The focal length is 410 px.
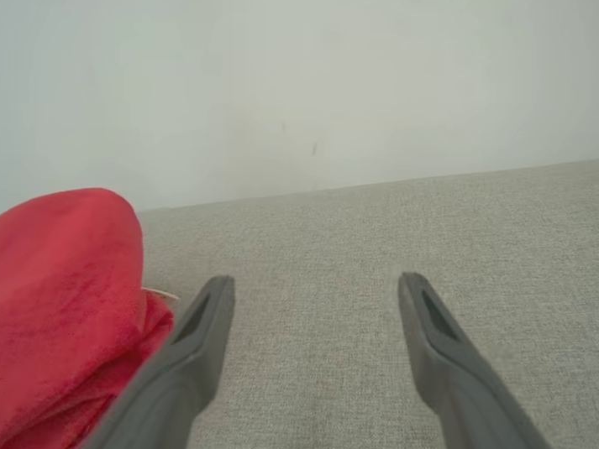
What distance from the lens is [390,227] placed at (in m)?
0.299

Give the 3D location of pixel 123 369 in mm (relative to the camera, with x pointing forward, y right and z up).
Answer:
(178, -76, -64)

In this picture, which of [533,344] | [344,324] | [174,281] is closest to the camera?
[533,344]

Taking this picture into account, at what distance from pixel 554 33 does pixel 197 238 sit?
428 millimetres

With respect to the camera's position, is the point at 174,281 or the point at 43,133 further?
the point at 43,133

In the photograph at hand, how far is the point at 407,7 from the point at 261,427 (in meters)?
0.455

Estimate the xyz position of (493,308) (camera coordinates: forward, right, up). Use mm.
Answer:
(202, 102, -43)

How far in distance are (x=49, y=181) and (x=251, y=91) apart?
361 mm

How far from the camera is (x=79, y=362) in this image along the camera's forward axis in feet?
0.541

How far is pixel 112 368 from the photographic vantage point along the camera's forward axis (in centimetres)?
17.6

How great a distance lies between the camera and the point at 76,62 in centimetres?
57.4

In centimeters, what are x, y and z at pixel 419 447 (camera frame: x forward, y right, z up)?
(14.9, 4.8, -8.8)

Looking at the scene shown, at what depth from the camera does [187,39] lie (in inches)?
20.88

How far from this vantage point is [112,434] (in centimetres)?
6.5

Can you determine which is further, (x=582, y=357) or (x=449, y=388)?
(x=582, y=357)

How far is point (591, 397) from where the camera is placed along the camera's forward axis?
14.9cm

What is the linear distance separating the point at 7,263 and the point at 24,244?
0.011m

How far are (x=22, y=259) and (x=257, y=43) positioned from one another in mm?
396

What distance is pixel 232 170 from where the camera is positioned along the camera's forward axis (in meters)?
0.594

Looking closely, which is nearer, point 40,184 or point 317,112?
point 317,112

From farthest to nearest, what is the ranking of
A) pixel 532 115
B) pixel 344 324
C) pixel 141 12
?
pixel 141 12 → pixel 532 115 → pixel 344 324

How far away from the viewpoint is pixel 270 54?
51.6cm

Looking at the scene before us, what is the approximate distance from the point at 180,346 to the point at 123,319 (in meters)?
0.106
